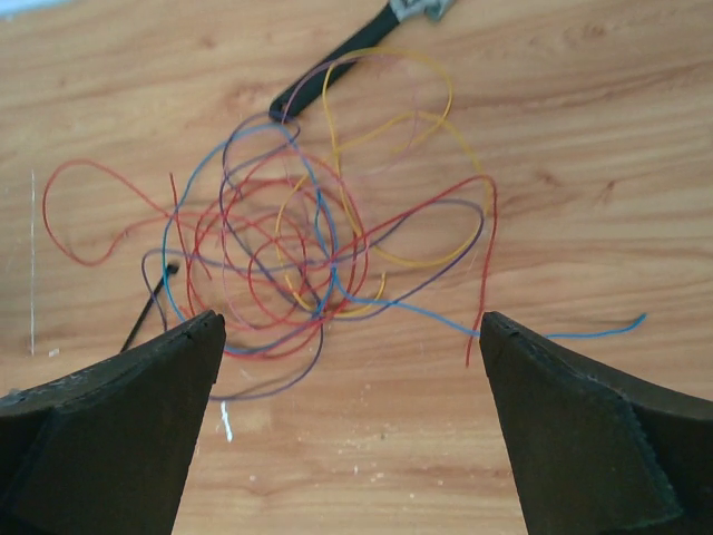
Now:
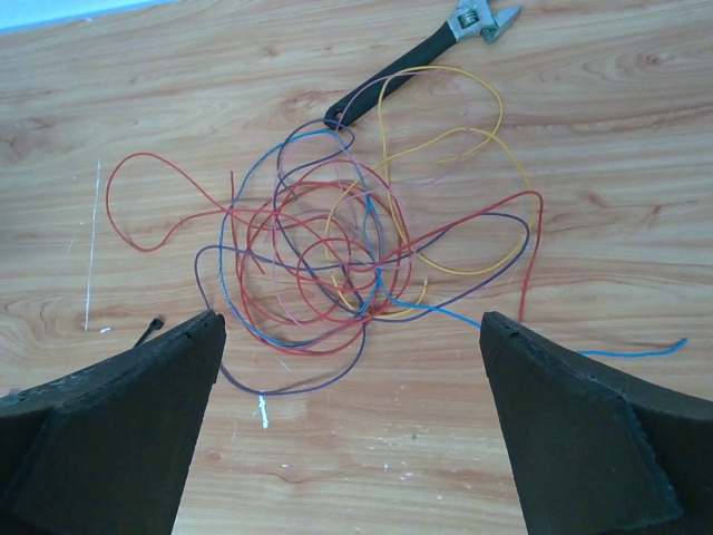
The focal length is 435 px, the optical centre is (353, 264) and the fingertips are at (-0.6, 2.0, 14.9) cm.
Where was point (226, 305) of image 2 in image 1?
[177, 317]
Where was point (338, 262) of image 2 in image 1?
[290, 261]
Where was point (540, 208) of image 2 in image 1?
[494, 192]
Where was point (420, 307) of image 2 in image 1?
[379, 302]
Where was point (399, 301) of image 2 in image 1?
[357, 298]
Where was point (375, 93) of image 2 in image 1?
[320, 81]
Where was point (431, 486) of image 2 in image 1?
[403, 485]
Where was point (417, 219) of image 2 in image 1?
[370, 210]
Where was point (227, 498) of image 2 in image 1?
[196, 517]
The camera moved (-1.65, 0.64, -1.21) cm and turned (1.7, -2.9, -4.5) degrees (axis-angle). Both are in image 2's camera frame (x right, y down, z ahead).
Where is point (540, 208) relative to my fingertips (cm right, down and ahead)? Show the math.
Match in image 1: (494, 192)
Lens distortion: small
Without the rotation = (494, 192) rotated by (-1.7, 2.9, 4.5) degrees = (523, 216)
Parallax in x = 523 − 540 = -17 px
Pixels from centre = 523 − 353 = 170 px
Depth = (focal length × move right − pixels from centre × move ahead) / parallax = (435 × (-1.65) − 170 × (-1.21)) / (-17) = (-717.75 − (-205.7)) / (-17) = -512.05 / (-17) = 30.1 cm
Right of the camera ≈ 13.1 cm
Down from the camera ≈ -3.9 cm
Offset = (right, down, depth) − fingertips = (13.1, -3.9, 30.1) − (-0.6, 2.0, 14.9) = (13.7, -5.9, 15.2) cm
Is that point where the fingertips would close? no
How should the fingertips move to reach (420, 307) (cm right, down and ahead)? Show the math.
Match in image 1: (379, 302)
Lens distortion: small
Without the rotation = (379, 302) rotated by (-1.7, 2.9, 4.5) degrees = (398, 318)
Parallax in x = 398 − 420 = -22 px
Pixels from centre = 398 − 353 = 45 px
Depth = (focal length × move right − pixels from centre × move ahead) / parallax = (435 × (-1.65) − 45 × (-1.21)) / (-22) = (-717.75 − (-54.45)) / (-22) = -663.3 / (-22) = 30.1 cm
Right of the camera = (x − centre x) × depth / focal length = (420 − 353) × 30.1 / 435 = 4.6 cm
Down from the camera = (y − centre y) × depth / focal length = (307 − 264) × 30.1 / 435 = 3.0 cm
Offset = (right, down, depth) − fingertips = (4.6, 3.0, 30.1) − (-0.6, 2.0, 14.9) = (5.2, 1.0, 15.2) cm
Is that point where the fingertips would close? no
